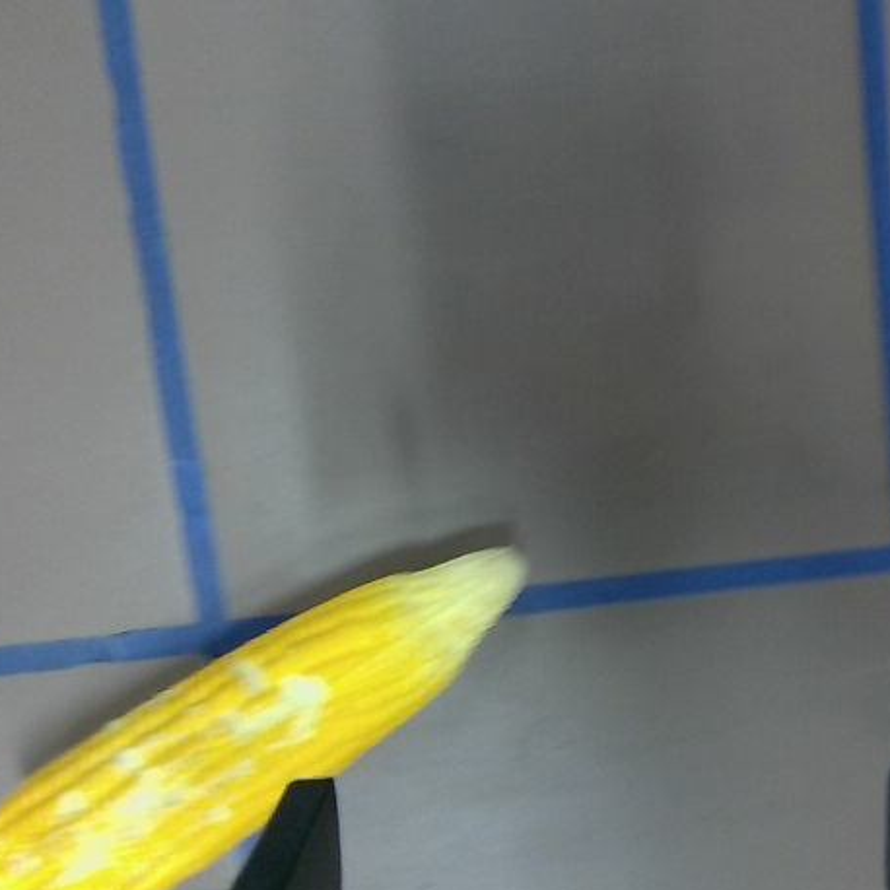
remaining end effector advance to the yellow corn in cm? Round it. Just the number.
10
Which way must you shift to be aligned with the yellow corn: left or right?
left
